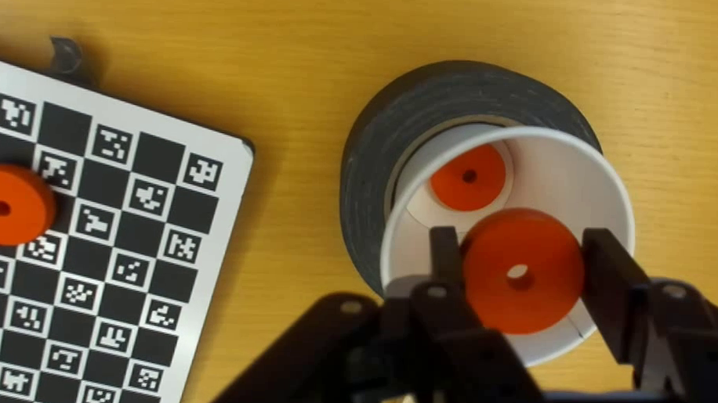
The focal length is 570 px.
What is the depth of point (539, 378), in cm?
34.0
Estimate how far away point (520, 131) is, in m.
0.180
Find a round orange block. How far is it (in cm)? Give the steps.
Location: (533, 305)
Edge pixels: (523, 208), (523, 334)
Apparent span = 334 - 208 = 126 px
Actual span ≈ 3.7 cm
Distance = focal length · actual span / apparent span = 570 · 3.7 / 126 = 16.7 cm
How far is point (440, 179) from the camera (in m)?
0.269
